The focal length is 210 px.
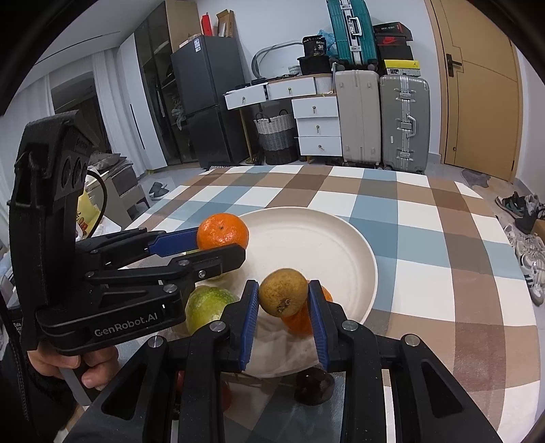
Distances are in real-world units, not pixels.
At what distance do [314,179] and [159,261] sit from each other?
0.302 meters

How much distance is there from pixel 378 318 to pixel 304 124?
5.722 ft

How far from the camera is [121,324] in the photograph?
2.66 inches

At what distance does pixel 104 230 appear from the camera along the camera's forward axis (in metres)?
0.545

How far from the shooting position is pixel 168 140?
2.511m

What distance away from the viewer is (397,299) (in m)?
0.160

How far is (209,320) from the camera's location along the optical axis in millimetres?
127

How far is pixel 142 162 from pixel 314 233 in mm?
3824

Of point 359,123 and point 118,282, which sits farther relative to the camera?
point 359,123

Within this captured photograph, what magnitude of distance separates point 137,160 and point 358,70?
3.471 m

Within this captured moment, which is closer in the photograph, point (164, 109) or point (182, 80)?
point (182, 80)

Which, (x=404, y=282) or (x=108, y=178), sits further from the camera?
(x=108, y=178)

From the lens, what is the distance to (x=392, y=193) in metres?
0.296

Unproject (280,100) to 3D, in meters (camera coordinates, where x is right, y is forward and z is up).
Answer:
(-0.018, 1.717, 1.311)

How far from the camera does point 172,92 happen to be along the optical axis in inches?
77.40

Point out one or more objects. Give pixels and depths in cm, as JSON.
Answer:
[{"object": "dark purple fruit", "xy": [313, 383], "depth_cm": 10.4}, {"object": "small brown fruit", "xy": [283, 291], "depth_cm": 10.6}]

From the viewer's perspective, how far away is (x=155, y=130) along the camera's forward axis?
2427 mm

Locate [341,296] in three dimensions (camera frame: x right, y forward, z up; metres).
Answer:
(0.051, 0.172, -0.053)
